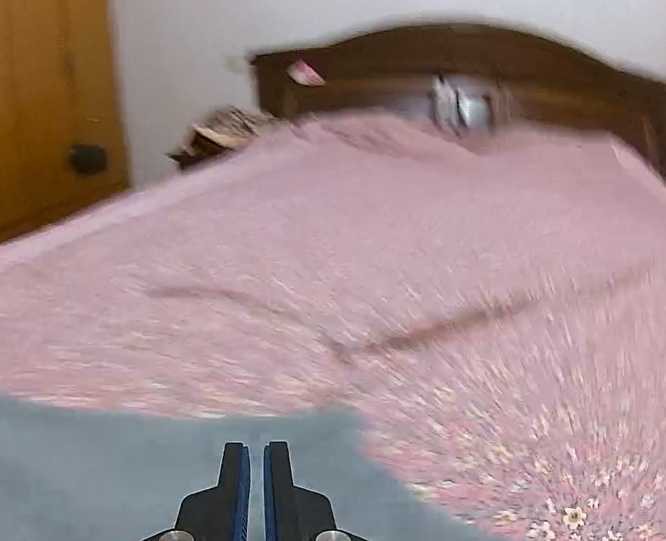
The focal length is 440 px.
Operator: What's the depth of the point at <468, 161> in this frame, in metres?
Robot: The distance between the lens and the point at <468, 161> is 1.227 m.
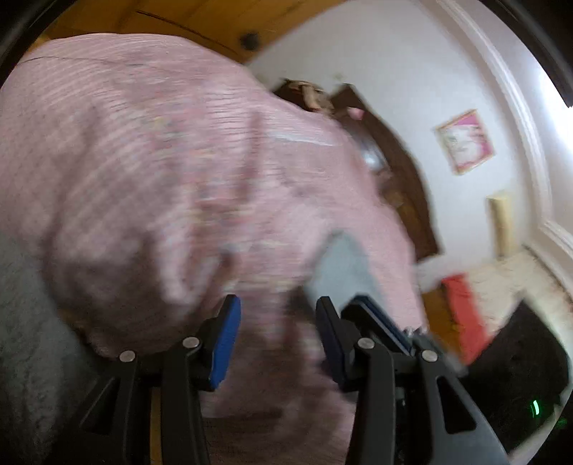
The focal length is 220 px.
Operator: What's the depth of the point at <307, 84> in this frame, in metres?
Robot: The distance between the lens and the point at <307, 84> is 1.420 m.
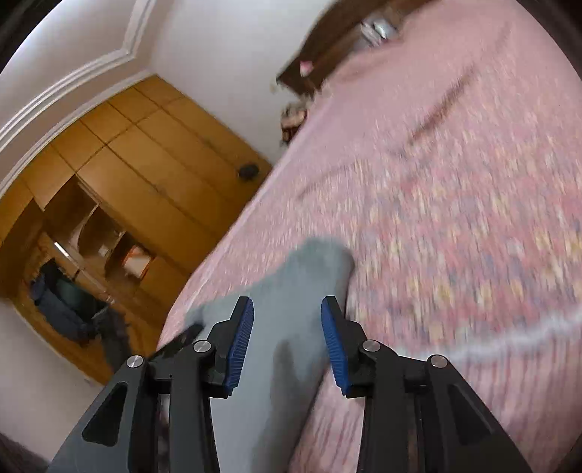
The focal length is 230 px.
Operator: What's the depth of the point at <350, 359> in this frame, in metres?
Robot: The distance between the lens and the point at <350, 359> is 0.072 m.
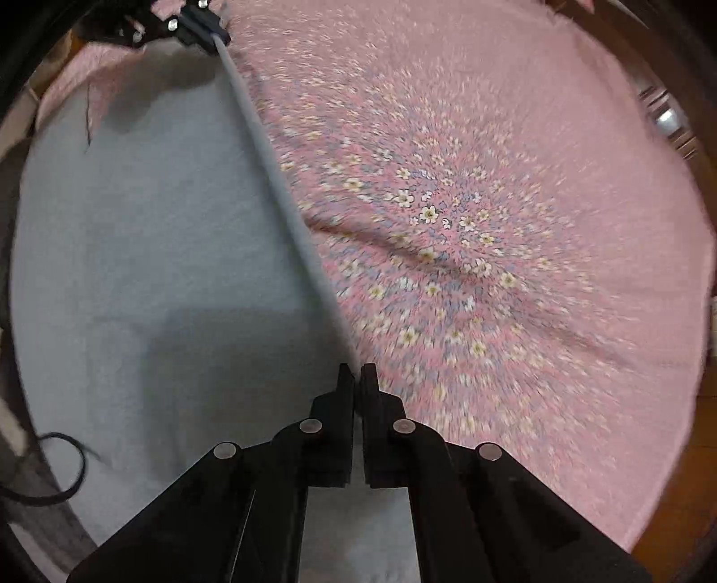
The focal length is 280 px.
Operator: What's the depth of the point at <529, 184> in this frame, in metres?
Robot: The distance between the lens and the point at <529, 184> is 0.242 m.
